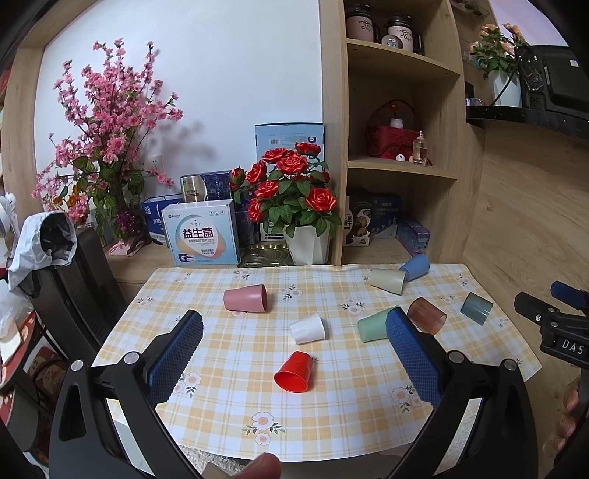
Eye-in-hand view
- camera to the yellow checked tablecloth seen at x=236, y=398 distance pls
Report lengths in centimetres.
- Roughly 35.2 centimetres.
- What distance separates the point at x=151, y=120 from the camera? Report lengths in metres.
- Roughly 0.703 metres.
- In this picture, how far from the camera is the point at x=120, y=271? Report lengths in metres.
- Roughly 0.789 metres.
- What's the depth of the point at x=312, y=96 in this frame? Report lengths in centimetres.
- Roughly 80.8 centimetres.
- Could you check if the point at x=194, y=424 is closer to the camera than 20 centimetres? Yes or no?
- No.
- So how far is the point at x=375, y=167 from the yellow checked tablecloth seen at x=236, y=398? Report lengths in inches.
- Roughly 26.3 inches.
